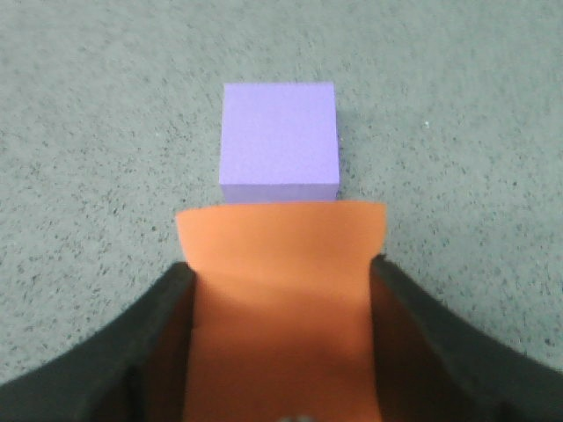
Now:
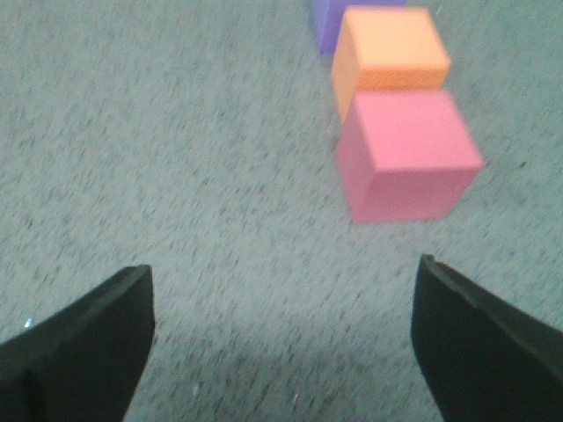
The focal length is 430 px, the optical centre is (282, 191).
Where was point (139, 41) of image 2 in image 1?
out of view
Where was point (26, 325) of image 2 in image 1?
out of view
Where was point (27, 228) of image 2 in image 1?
out of view
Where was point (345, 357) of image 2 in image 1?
out of view
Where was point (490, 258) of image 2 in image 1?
out of view
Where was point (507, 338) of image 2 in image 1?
on the gripper
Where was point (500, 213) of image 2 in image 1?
out of view
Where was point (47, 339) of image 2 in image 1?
on the gripper
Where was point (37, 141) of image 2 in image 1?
out of view
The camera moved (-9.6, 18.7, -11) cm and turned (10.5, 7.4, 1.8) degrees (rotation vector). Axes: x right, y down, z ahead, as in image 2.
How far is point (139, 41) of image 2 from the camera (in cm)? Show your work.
In image 1: out of view, so can't triangulate
Estimated depth ≈ 35.0 cm
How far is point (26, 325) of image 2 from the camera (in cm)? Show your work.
In image 1: out of view, so can't triangulate
Estimated depth ≈ 22.0 cm
